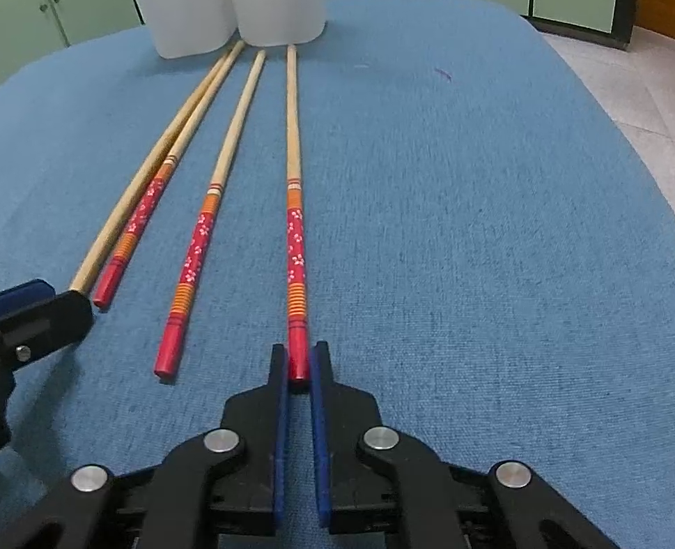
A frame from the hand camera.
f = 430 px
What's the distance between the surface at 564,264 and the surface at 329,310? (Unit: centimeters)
8.7 centimeters
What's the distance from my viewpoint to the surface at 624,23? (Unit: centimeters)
125.3 centimeters
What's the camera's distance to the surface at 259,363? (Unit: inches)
5.1 inches
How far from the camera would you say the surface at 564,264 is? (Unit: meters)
0.141 meters
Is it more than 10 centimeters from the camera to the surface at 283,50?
Yes
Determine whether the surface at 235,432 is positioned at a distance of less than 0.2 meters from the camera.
Yes
